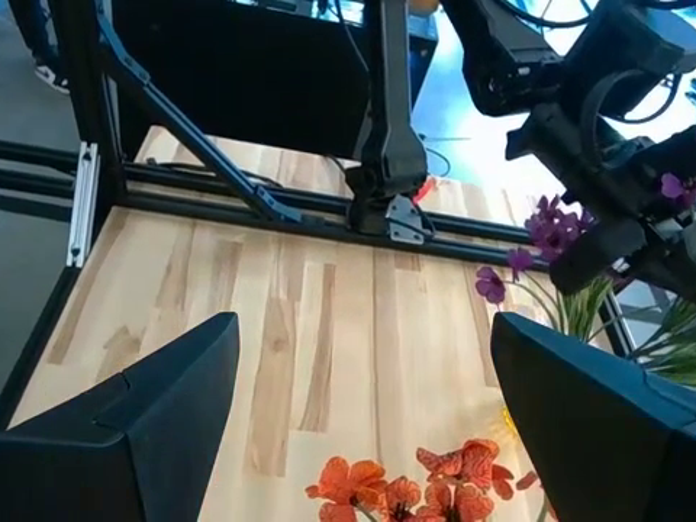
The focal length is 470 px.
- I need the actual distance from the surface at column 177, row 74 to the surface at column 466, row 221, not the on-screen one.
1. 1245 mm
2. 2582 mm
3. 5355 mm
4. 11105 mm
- 1
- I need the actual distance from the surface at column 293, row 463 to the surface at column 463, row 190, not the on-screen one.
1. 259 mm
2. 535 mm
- 2
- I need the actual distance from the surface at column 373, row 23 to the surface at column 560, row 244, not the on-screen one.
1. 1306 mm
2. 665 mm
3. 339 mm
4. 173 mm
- 3
